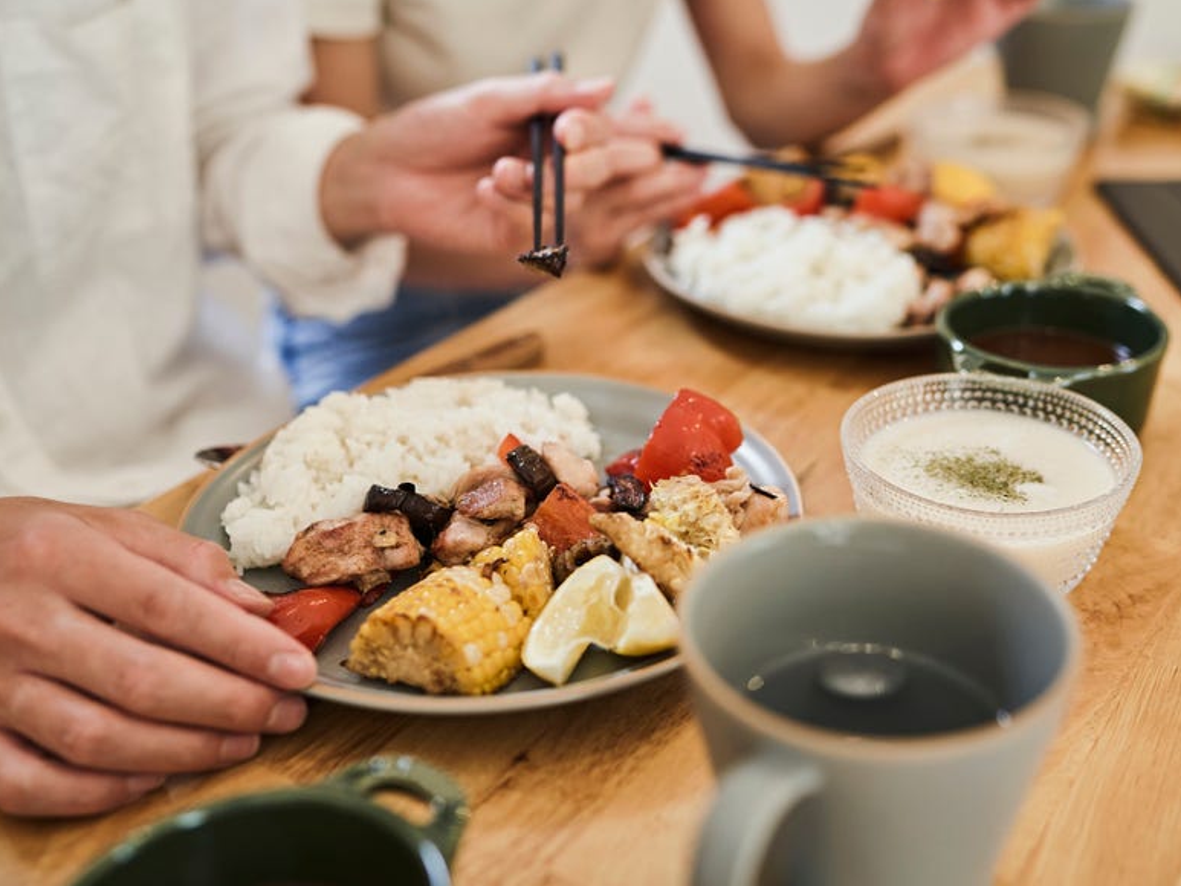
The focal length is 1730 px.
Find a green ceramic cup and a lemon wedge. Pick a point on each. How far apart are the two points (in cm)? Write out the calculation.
Green ceramic cup: at (1061, 323), depth ~ 80.9 cm
Lemon wedge: at (598, 619), depth ~ 62.1 cm
Offset in the image plane ~ 23.7 cm
Depth offset = 80.9 - 62.1 = 18.8 cm
Total distance = sqrt(offset in the image plane**2 + depth offset**2) = sqrt(23.7**2 + 18.8**2) = 30.3 cm
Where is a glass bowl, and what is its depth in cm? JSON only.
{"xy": [993, 507], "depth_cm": 66.0}
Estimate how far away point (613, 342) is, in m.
0.901
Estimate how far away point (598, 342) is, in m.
0.900
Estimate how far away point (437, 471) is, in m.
0.710
